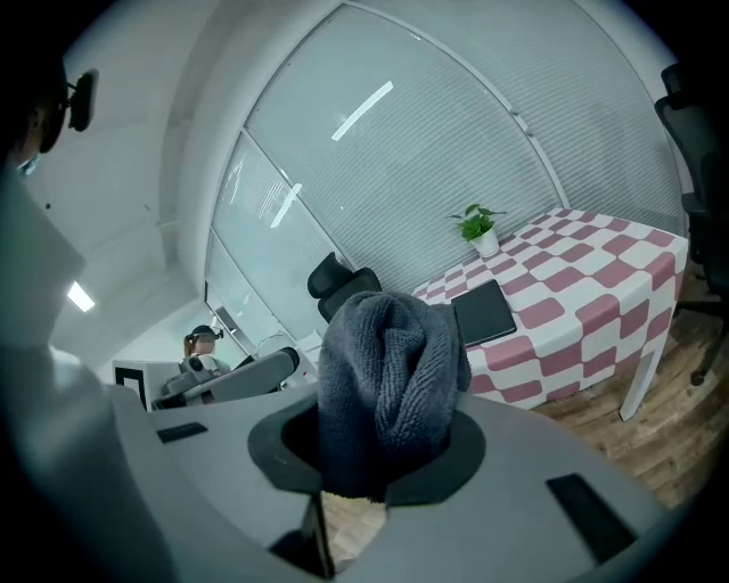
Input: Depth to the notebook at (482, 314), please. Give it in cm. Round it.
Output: Around 36 cm
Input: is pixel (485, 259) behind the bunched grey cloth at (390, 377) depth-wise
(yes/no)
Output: Yes
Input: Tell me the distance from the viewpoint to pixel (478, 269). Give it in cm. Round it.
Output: Around 57 cm
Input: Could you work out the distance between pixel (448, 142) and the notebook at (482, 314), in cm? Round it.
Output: Around 73 cm
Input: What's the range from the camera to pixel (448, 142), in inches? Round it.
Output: Around 22 in
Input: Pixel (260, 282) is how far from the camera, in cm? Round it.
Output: Around 145 cm
